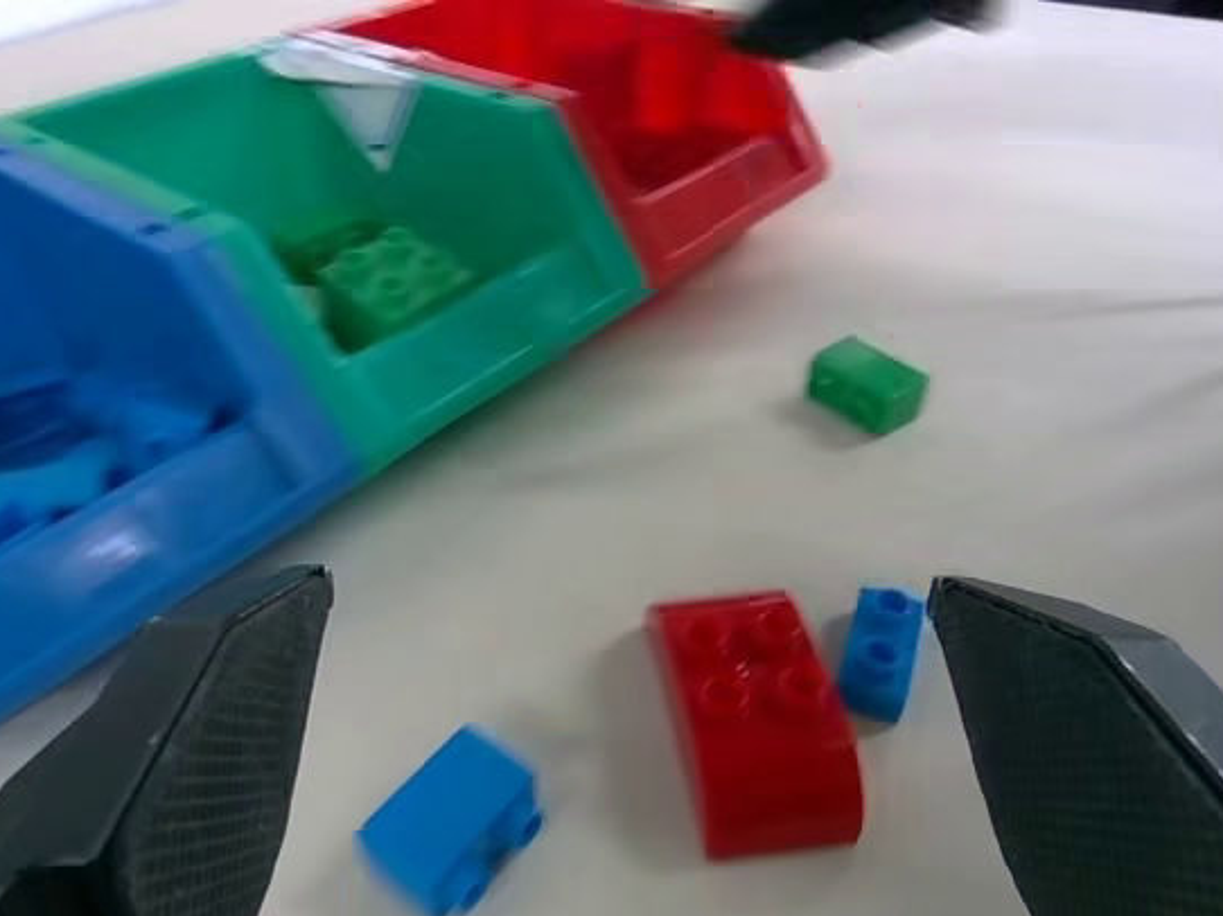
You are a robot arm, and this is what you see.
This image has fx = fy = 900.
Question: Would you mind estimating how wide the red block at (754, 718) is?
Answer: 3.3 centimeters

Question: What would the red block at (754, 718) measure tip to tip?
Options: 3.3 centimeters | 5.6 centimeters | 1.9 centimeters
Answer: 5.6 centimeters

